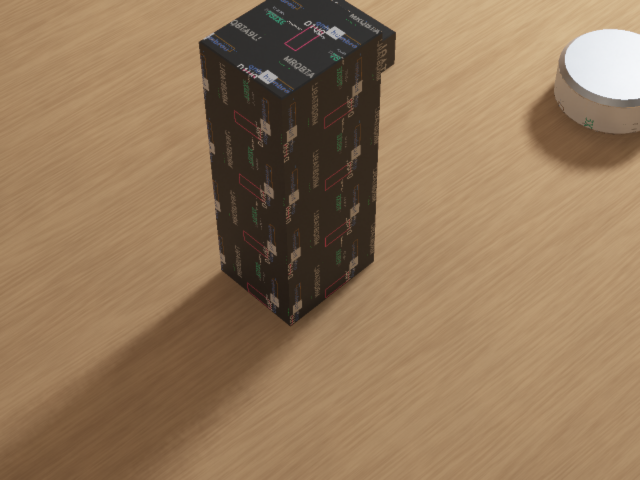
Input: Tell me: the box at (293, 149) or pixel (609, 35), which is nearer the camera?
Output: box at (293, 149)
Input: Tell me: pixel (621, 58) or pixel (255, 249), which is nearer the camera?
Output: pixel (255, 249)
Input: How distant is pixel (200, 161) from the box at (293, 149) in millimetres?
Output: 226
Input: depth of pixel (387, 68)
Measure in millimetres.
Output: 1011
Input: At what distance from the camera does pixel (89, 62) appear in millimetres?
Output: 1020
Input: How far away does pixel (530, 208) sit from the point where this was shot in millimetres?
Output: 916
